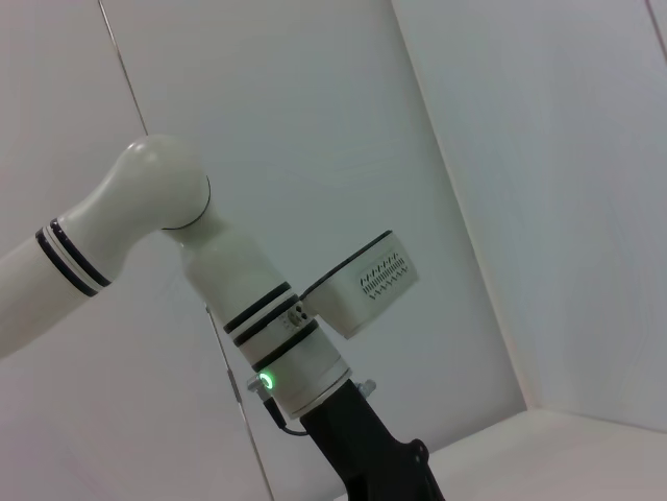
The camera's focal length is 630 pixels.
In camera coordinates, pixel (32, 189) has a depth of 77.9 cm.
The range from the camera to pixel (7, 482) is 76.1 cm.
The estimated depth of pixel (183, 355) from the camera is 81.7 cm.
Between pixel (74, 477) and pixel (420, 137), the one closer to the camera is pixel (74, 477).
